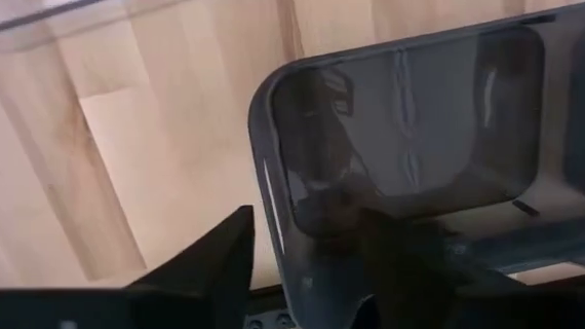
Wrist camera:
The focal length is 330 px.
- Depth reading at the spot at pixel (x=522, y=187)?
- 23.6 centimeters
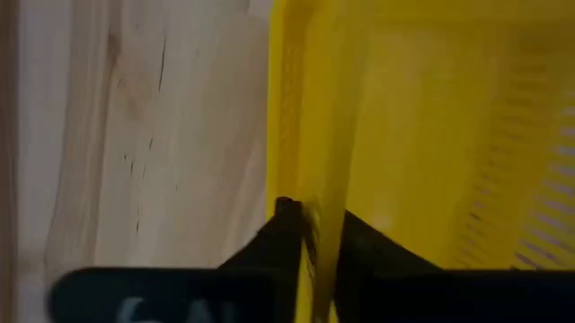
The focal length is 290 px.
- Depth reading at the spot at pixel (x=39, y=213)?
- 18.4 centimeters
